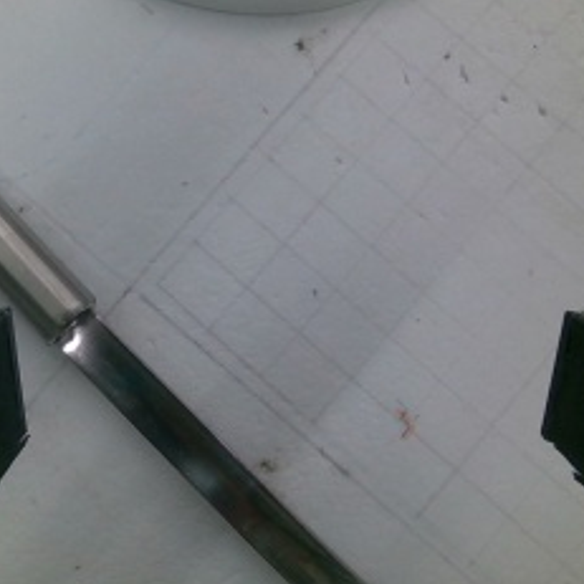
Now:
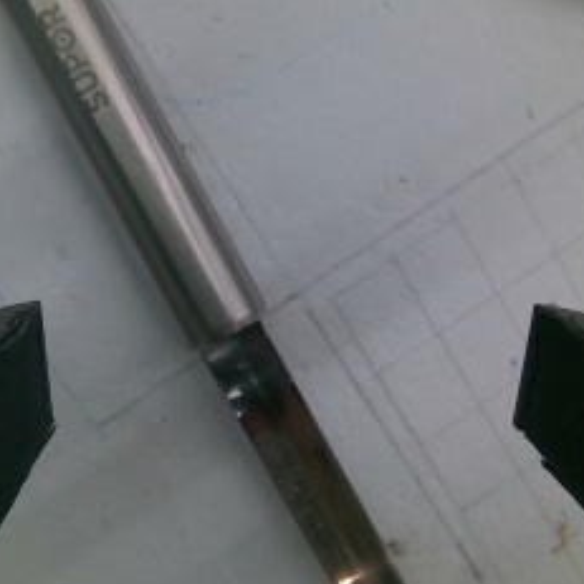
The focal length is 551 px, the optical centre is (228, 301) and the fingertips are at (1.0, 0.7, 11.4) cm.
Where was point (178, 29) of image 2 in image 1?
out of view
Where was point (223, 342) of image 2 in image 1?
[67, 330]
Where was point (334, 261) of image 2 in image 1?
[151, 256]
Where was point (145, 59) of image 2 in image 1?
out of view
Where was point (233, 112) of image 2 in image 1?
[50, 175]
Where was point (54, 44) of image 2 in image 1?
out of view
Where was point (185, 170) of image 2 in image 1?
[16, 221]
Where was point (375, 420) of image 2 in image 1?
[219, 367]
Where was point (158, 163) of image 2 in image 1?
out of view
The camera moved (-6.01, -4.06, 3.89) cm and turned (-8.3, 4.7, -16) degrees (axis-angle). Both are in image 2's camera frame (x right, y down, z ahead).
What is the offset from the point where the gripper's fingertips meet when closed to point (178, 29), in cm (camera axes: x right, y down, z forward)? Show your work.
Same point in image 1: out of view, so can't triangulate
Depth by eye ≈ 13.5 cm
Right of the camera = (x - centre x) * depth / focal length = (178 - 228) * 13.5 / 551 = -1.2 cm
Down from the camera = (y - centre y) * depth / focal length = (29 - 301) * 13.5 / 551 = -6.7 cm
Offset = (right, down, depth) - fingertips = (-1.2, -6.7, 13.5) - (1.0, 0.7, 11.4) = (-2.2, -7.4, 2.1) cm
Would closing now pinch that exact spot? no
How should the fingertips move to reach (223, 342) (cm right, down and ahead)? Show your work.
Same point in image 1: (67, 330)
Lens distortion: small
With the camera's turn undone = (67, 330) rotated by (8.3, -4.7, 16) degrees = (25, 197)
Shift in x = 25 - 223 = -198 px
Pixels from centre = 25 - 228 = -203 px
Depth = (focal length * move right - pixels from centre * move ahead) / shift = (551 * (-6.01) - (-203) * 3.89) / (-198) = (-3311.51 - (-789.67)) / (-198) = -2521.84 / (-198) = 12.7 cm
Right of the camera = (x - centre x) * depth / focal length = (223 - 228) * 12.7 / 551 = -0.1 cm
Down from the camera = (y - centre y) * depth / focal length = (342 - 301) * 12.7 / 551 = 0.9 cm
Offset = (right, down, depth) - fingertips = (-0.1, 0.9, 12.7) - (1.0, 0.7, 11.4) = (-1.1, 0.2, 1.3) cm
Would closing now pinch that exact spot? maybe
